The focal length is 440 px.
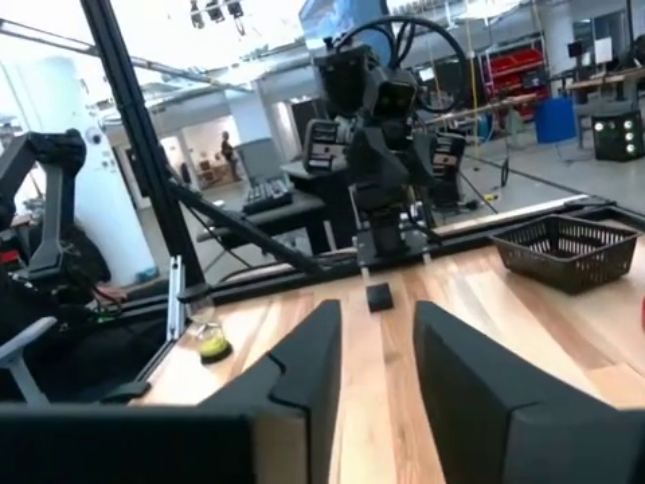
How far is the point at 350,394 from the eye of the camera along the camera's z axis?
438 millimetres

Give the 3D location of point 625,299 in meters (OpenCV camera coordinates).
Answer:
(0.336, 0.063, 0.468)

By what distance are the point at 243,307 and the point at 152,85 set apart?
406.9cm

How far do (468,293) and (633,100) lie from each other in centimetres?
463.0

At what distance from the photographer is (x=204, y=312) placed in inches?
23.38

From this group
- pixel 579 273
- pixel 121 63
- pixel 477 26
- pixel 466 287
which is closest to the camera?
pixel 579 273

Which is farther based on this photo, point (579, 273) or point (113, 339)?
point (113, 339)

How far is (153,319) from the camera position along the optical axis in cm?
81.0

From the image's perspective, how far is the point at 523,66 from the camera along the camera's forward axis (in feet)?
13.824

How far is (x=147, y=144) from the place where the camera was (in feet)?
2.424

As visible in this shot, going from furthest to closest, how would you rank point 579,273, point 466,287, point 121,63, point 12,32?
point 12,32, point 121,63, point 466,287, point 579,273

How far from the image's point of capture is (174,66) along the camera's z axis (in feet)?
13.709

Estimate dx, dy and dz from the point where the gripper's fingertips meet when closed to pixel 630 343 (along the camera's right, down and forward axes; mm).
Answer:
(274, 75, 286)

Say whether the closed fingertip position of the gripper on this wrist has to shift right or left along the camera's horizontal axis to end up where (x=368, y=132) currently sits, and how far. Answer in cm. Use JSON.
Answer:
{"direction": "right", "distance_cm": 3.3}

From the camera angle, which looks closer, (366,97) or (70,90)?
(366,97)

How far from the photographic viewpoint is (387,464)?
0.336 m

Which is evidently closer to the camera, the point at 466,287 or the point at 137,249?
the point at 466,287

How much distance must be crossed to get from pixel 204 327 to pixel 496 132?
451.5 centimetres

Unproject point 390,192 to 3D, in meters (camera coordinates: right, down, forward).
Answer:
(0.112, -0.080, 0.716)

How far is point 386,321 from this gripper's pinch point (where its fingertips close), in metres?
0.469

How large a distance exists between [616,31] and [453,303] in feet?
15.947

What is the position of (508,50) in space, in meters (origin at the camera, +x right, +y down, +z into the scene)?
(1.816, -1.863, 4.189)

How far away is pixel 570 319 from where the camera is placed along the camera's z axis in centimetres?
45.9

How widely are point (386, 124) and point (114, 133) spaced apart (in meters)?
3.970

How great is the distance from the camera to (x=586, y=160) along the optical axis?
4.321 meters

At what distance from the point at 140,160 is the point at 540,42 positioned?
456.5 cm

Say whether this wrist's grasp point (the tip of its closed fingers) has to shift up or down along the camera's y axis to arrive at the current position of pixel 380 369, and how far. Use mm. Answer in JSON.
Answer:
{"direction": "down", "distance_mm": 117}
